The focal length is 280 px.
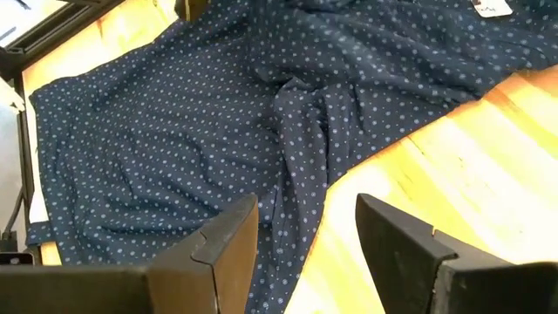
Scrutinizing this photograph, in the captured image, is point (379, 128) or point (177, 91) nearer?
point (379, 128)

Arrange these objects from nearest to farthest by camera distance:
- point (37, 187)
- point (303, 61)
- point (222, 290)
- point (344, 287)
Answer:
point (222, 290) → point (344, 287) → point (303, 61) → point (37, 187)

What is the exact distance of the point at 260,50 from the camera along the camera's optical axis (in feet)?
1.311

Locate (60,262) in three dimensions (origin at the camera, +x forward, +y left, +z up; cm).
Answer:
(37.9, 30.0, -14.0)

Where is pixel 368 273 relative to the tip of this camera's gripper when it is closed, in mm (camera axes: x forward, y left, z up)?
(167, -74, -94)

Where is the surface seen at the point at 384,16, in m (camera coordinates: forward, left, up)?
(0.356, -0.130, 0.180)

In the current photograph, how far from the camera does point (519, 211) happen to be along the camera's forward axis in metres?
0.260

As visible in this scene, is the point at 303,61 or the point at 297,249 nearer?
the point at 297,249

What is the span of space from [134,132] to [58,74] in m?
0.268

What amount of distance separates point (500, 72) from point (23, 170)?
0.687m

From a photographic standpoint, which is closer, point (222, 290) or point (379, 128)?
point (222, 290)

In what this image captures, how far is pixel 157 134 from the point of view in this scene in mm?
411

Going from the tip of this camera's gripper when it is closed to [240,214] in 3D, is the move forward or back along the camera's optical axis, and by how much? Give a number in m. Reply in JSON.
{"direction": "back", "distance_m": 0.024}

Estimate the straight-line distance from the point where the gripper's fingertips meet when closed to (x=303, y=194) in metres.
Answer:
0.203

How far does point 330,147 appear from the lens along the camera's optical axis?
1.051ft

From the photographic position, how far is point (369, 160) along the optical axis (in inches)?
12.40

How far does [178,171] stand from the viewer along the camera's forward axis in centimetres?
37.6

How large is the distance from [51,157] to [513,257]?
0.612 meters

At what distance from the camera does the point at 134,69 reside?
455mm

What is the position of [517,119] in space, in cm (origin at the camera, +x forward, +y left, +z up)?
(28.8, -24.1, 4.1)

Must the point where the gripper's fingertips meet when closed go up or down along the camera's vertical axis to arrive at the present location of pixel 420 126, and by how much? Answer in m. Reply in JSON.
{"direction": "up", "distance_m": 0.054}

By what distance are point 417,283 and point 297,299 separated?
9.75 inches

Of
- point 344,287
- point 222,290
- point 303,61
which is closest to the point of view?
point 222,290

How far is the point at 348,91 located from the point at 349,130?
0.049 meters

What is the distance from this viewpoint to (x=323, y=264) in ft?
0.953

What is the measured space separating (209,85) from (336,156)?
0.223 m

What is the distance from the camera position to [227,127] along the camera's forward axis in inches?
14.82
